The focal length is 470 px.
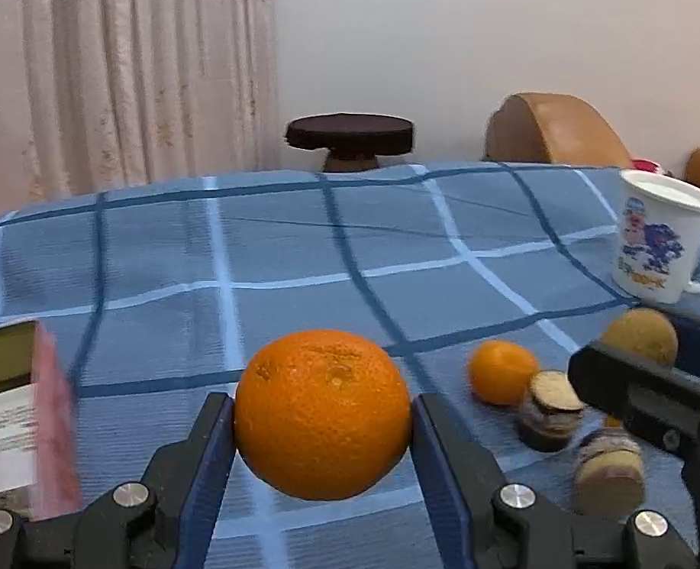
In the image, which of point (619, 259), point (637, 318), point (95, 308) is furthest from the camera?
point (619, 259)

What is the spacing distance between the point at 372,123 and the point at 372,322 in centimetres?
204.9

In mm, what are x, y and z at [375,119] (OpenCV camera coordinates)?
(138, -831, 2273)

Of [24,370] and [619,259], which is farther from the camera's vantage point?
[619,259]

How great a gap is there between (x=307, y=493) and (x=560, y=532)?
6.2 centimetres

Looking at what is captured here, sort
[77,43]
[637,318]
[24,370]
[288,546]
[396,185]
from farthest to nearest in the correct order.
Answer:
[77,43] > [396,185] > [24,370] > [288,546] > [637,318]

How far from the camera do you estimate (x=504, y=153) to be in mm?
1765

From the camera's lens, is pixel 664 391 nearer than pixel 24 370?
Yes

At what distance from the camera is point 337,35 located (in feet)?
7.691

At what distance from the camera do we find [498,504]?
0.076 metres

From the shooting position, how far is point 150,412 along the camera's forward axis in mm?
234

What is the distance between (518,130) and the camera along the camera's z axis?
1.529 meters

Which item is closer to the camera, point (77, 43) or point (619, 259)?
point (619, 259)

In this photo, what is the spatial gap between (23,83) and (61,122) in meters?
0.220

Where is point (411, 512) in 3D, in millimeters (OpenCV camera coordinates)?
(28, 99, 186)

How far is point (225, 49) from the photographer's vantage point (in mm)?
1943

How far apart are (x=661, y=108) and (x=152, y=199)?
109.76 inches

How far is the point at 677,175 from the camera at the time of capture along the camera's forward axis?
2.247 m

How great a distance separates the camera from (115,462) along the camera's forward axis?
20.1cm

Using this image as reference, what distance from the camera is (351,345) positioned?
12.1cm

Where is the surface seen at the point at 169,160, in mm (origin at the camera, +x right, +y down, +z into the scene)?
(-682, -477, 1655)

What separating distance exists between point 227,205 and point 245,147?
6.552 ft

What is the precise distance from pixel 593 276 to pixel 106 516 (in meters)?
0.421
